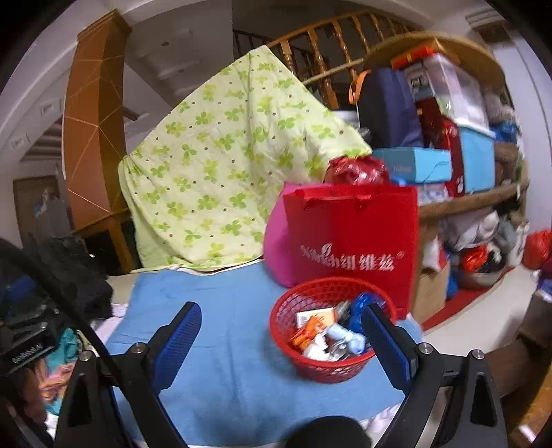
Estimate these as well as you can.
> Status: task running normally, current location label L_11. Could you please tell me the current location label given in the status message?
L_11
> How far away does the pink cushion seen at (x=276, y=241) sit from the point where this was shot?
74.4 centimetres
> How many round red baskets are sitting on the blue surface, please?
One
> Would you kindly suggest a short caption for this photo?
A cluttered room with a draped floral quilt
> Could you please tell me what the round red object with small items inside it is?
A plastic basket
